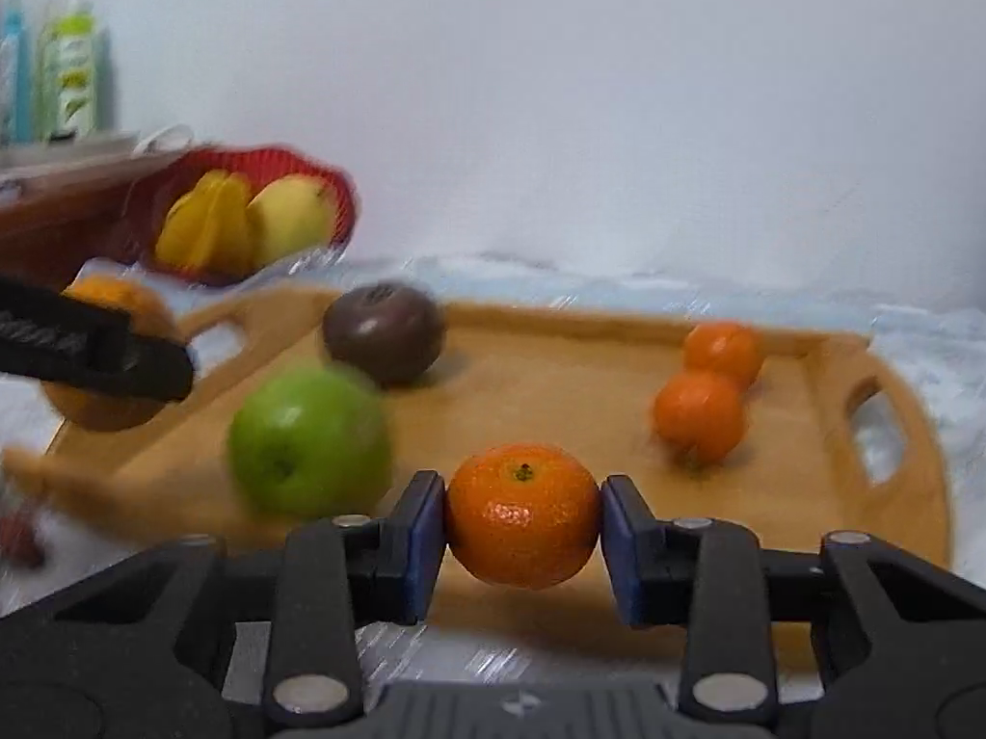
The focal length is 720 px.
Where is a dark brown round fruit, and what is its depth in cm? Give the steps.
Pixel: (384, 323)
Edges: (335, 299), (436, 360)
Span in the image = sqrt((436 - 335)^2 + (360 - 299)^2) = 118 px
Real span ≈ 6.2 cm
Depth = focal length * real span / span in the image = 720 * 6.2 / 118 = 37.8 cm
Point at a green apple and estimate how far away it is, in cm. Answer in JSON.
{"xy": [306, 443], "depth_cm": 22.1}
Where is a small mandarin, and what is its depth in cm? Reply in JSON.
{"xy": [523, 515], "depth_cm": 12.9}
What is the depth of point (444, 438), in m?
0.317
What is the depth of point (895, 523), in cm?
22.2
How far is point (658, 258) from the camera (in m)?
0.773
